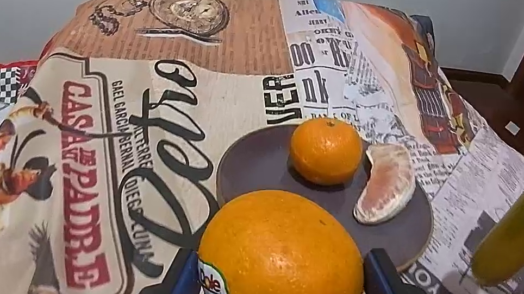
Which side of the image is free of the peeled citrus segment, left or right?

left

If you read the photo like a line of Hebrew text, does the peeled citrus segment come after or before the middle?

before

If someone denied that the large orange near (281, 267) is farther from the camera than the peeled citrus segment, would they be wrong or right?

right

